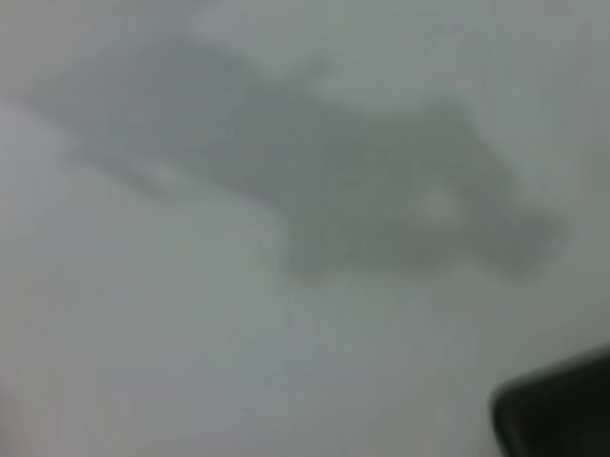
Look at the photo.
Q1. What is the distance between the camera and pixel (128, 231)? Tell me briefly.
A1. From the lens, pixel (128, 231) is about 364 millimeters away.

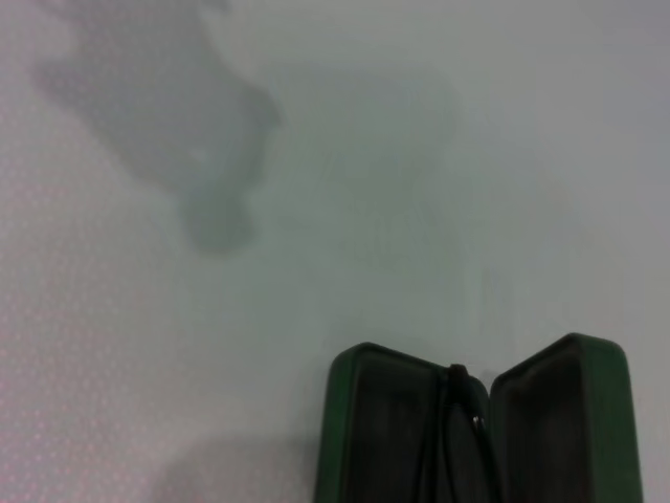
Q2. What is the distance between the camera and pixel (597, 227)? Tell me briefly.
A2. From the lens, pixel (597, 227) is about 338 millimeters away.

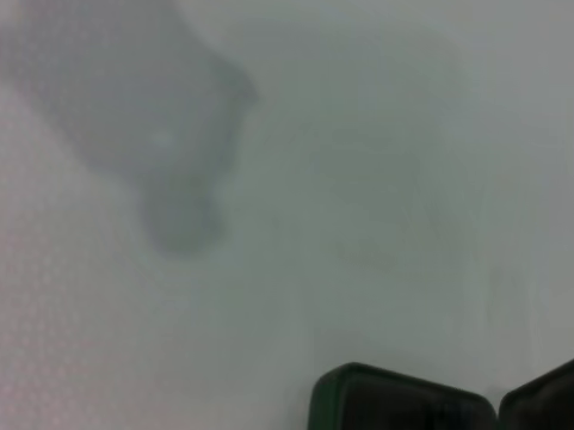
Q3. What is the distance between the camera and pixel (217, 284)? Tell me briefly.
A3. From the lens, pixel (217, 284) is about 216 millimeters away.

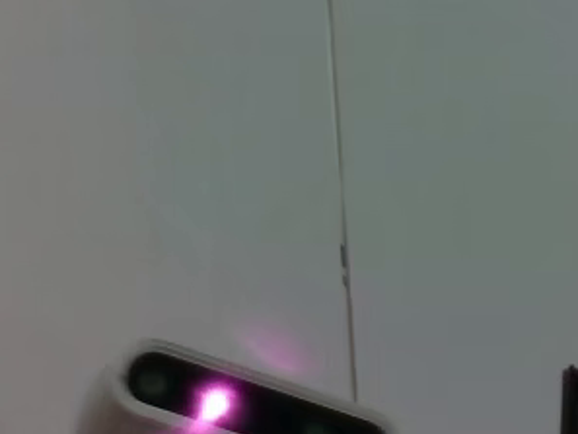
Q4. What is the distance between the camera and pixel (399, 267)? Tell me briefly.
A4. From the lens, pixel (399, 267) is about 755 millimeters away.

